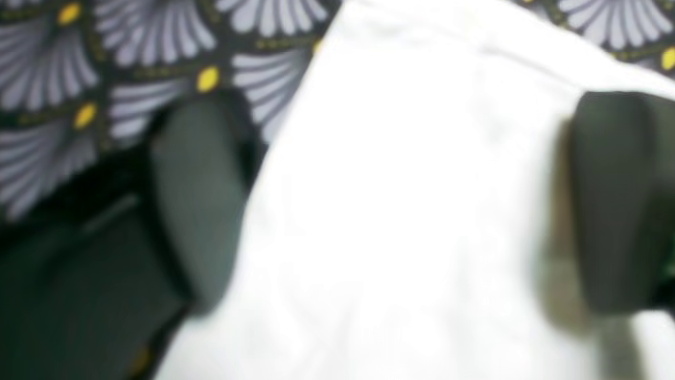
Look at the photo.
Question: Say whether pixel (x=78, y=209) sits closer to the lens than pixel (x=101, y=21) does. Reply YES or NO.
Answer: YES

Question: Between pixel (x=222, y=317) and pixel (x=308, y=15), how far is it?
Answer: 7.1 cm

Question: What's the depth to pixel (x=467, y=52)?
Answer: 11.8 cm

Question: From the camera, how far is pixel (x=646, y=39)?
Answer: 11.5 cm

Question: Camera-to-pixel (x=308, y=15) range?
Answer: 12.5 cm

Question: Estimate the camera's range to pixel (x=290, y=86).
Answer: 12.3 cm

Question: Need depth of pixel (x=222, y=317) from the camera.
Answer: 11.6 cm

